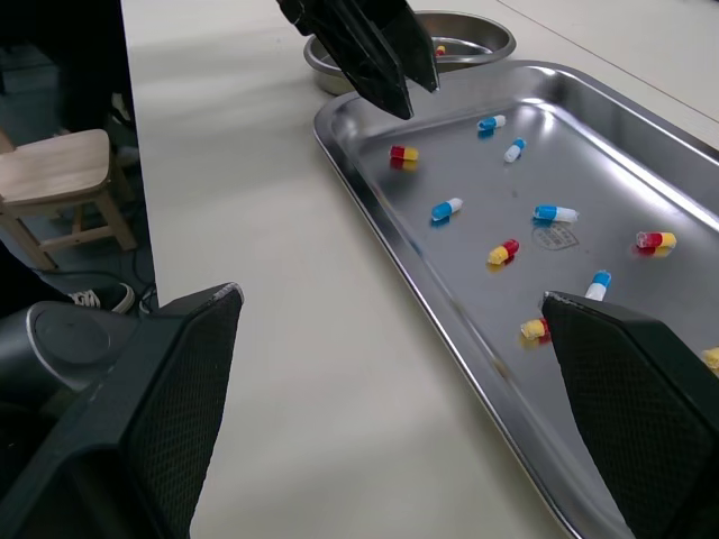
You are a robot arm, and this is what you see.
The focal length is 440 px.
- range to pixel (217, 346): 8.5 centimeters
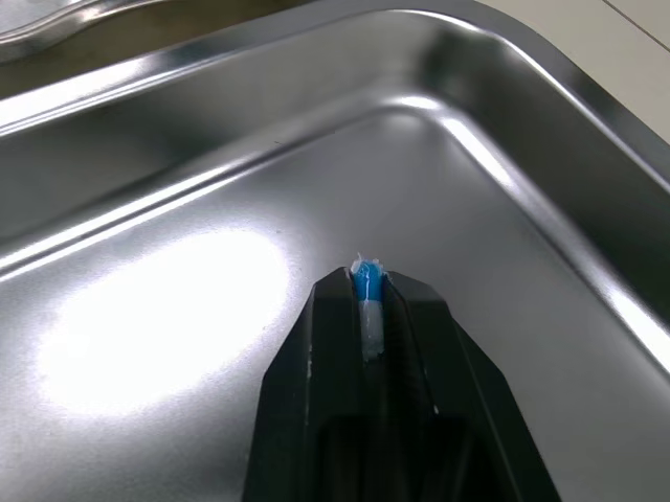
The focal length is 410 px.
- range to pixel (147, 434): 8.7 centimeters
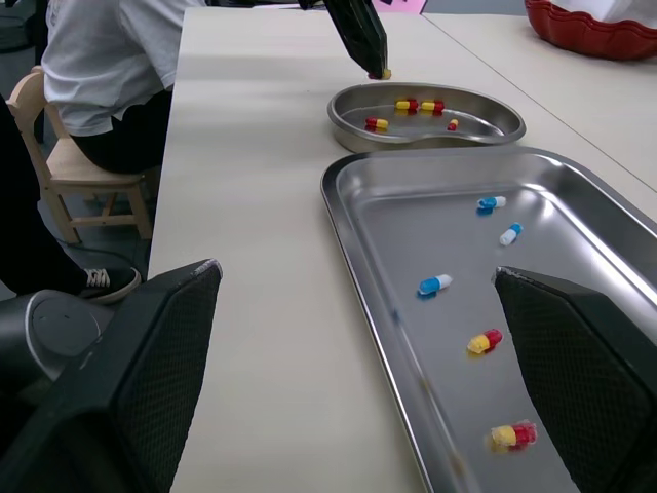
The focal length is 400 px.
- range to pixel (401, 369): 16.7 centimeters
